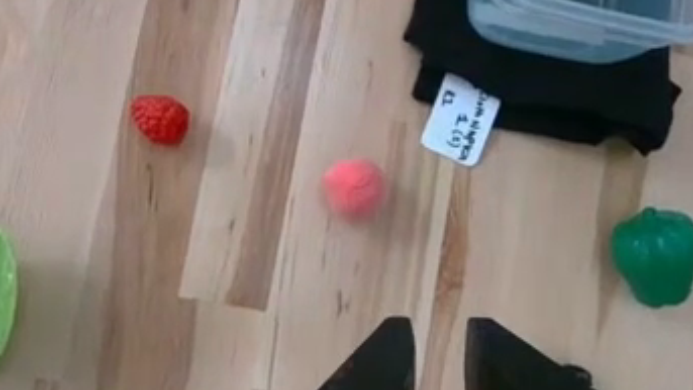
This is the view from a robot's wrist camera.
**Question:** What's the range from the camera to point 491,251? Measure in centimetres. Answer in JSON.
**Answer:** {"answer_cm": 36.9}

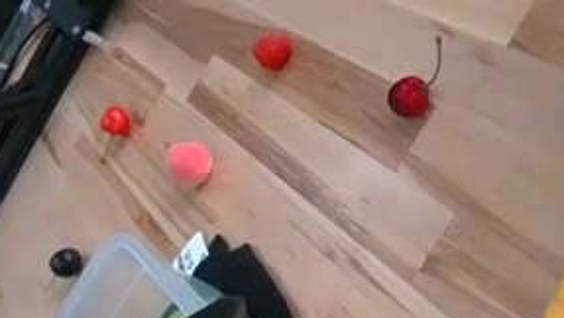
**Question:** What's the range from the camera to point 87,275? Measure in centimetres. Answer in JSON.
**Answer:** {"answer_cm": 36.5}

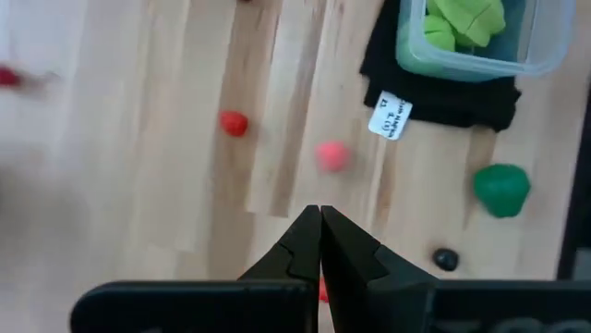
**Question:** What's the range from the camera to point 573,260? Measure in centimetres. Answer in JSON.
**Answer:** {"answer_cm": 34.7}

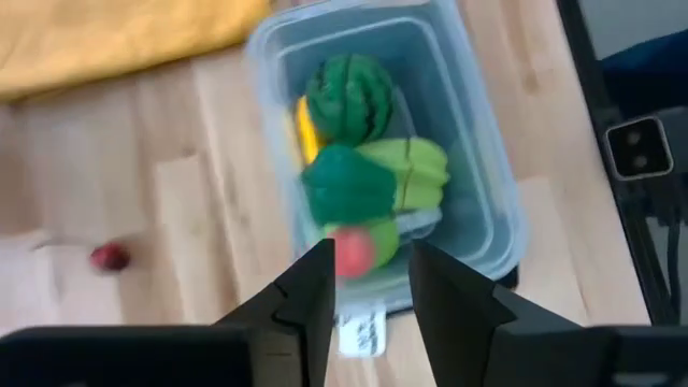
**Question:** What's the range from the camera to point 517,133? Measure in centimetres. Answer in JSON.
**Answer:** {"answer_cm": 29.0}

